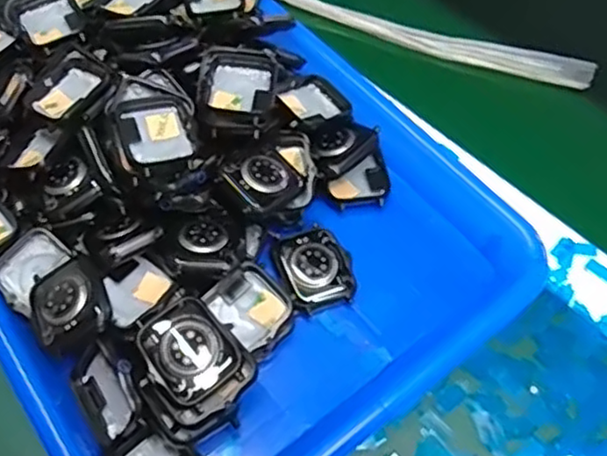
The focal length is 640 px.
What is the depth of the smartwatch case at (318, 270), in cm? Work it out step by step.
Edges: (302, 232), (328, 306)
True span: about 4.1 cm
Span in the image = sqrt((328 - 302)^2 + (306 - 232)^2) = 78 px
Depth = focal length * true span / span in the image = 640 * 4.1 / 78 = 33.6 cm
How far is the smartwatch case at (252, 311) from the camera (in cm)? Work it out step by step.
Edges: (223, 277), (281, 339)
True span: about 4.2 cm
Span in the image = sqrt((281 - 223)^2 + (339 - 277)^2) = 85 px
Depth = focal length * true span / span in the image = 640 * 4.2 / 85 = 31.6 cm
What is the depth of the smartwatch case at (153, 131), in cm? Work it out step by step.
Edges: (111, 136), (196, 136)
True span: about 4.5 cm
Span in the image = 196 - 111 = 85 px
Depth = focal length * true span / span in the image = 640 * 4.5 / 85 = 33.9 cm
